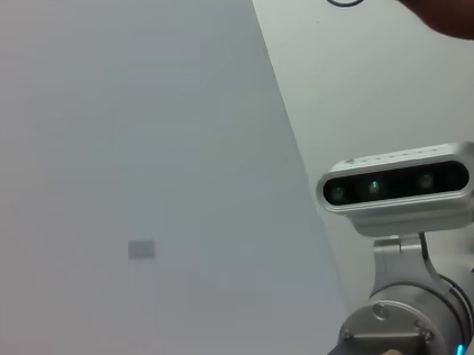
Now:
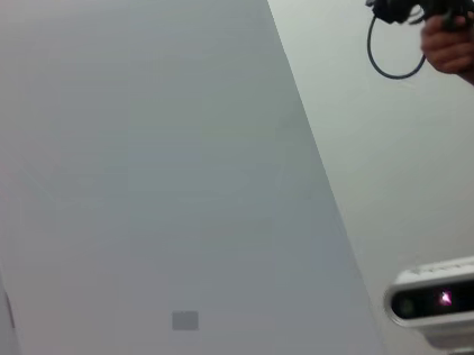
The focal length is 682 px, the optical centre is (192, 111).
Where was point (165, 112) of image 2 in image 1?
[121, 45]
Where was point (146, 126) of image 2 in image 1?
[101, 59]
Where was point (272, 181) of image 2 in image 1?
[228, 114]
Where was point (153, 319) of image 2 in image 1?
[109, 250]
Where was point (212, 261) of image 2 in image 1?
[169, 192]
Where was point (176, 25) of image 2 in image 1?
out of view
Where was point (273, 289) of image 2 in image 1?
[228, 219]
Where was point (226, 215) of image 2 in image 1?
[182, 147]
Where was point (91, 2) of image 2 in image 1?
out of view
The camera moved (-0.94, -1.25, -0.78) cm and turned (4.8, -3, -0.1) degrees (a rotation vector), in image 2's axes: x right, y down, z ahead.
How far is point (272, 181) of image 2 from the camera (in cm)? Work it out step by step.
Match in image 1: (228, 114)
Lens distortion: small
Without the rotation = (228, 114) rotated by (-4.8, 3, 0.1) degrees = (264, 172)
Parallax in y = 172 − 181 = -9 px, too small to triangulate
Depth ≈ 79.5 cm
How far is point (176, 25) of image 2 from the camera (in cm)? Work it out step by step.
Match in image 1: out of view, so can't triangulate
Depth ≈ 86.2 cm
